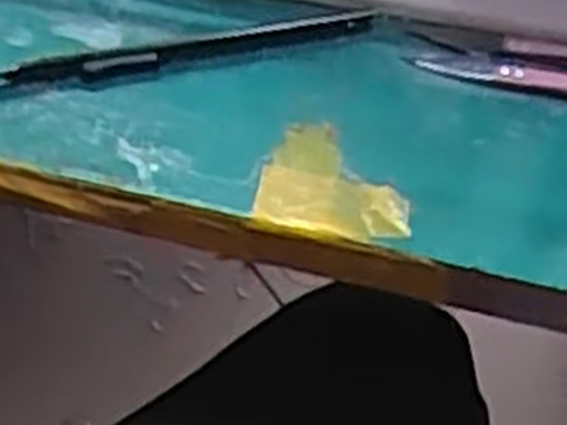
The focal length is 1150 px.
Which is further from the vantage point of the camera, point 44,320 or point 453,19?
point 44,320

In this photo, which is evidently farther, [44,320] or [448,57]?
[44,320]

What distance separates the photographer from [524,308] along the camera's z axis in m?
0.392

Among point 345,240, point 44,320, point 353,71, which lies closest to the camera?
point 345,240

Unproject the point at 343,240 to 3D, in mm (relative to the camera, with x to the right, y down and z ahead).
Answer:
(20, 9, 389)

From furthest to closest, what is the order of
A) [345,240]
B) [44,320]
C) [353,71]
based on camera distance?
1. [44,320]
2. [353,71]
3. [345,240]

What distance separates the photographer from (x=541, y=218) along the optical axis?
1.280 ft

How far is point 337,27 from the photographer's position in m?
0.439

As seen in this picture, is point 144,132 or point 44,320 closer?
point 144,132

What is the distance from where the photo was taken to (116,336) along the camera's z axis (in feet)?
4.171

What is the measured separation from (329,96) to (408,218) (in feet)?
0.202

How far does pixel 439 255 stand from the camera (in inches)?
15.05

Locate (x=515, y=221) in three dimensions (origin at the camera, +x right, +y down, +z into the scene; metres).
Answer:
(0.077, 0.003, 0.389)

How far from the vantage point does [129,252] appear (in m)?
1.217

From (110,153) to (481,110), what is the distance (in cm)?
13.4

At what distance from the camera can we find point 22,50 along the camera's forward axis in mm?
424

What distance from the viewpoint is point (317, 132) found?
412 millimetres

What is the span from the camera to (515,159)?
0.407 metres

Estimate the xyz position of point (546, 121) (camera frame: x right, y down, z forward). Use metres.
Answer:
(0.094, -0.033, 0.420)

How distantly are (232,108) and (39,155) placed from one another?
0.072 metres

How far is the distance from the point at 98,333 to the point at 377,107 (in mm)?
913

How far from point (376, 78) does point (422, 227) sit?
7.0 cm

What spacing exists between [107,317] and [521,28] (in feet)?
2.968
